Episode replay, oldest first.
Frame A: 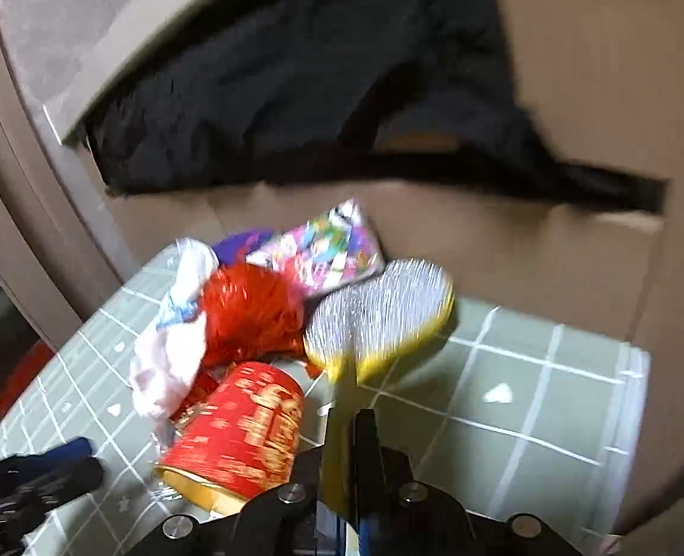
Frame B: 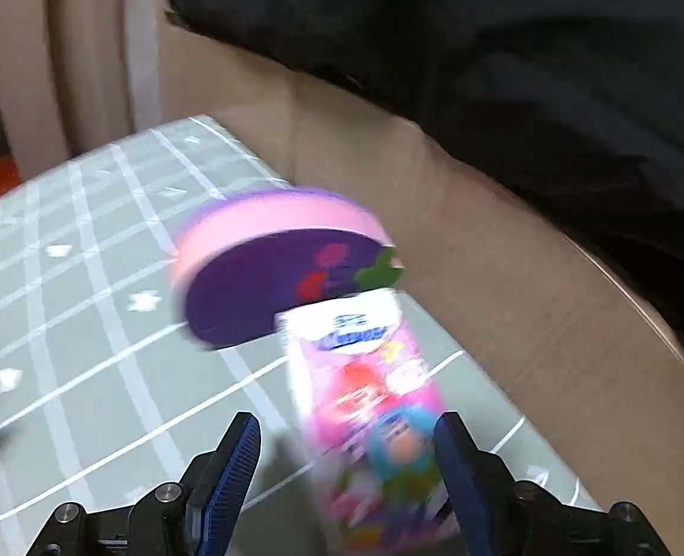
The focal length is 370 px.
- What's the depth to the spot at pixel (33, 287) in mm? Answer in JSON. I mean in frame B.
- {"estimate_mm": 183}
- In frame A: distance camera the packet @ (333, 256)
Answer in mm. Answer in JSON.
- {"estimate_mm": 276}
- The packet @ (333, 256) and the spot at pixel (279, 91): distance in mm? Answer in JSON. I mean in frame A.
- {"estimate_mm": 131}
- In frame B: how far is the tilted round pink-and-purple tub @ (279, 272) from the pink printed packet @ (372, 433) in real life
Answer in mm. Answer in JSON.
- {"estimate_mm": 73}
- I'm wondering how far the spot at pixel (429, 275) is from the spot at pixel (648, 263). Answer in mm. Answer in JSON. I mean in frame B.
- {"estimate_mm": 116}
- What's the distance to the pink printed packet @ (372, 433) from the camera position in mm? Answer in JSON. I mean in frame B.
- {"estimate_mm": 127}
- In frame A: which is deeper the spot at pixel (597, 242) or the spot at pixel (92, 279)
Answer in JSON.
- {"estimate": "spot at pixel (92, 279)"}
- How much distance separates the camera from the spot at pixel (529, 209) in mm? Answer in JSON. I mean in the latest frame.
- {"estimate_mm": 136}
